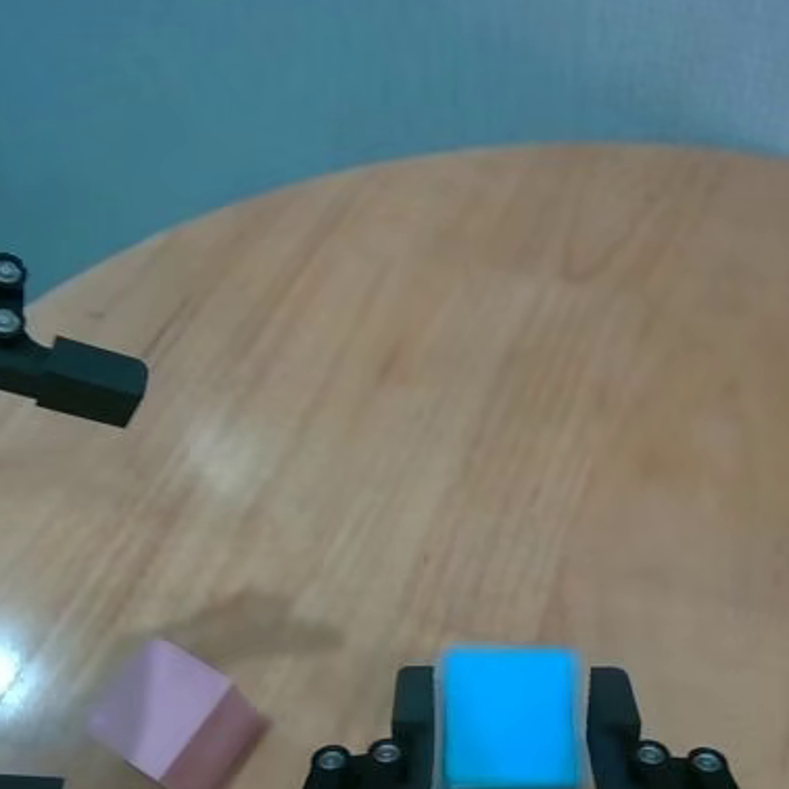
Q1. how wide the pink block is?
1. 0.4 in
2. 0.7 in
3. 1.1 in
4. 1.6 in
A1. 4

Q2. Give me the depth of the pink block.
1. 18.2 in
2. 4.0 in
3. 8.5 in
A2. 3

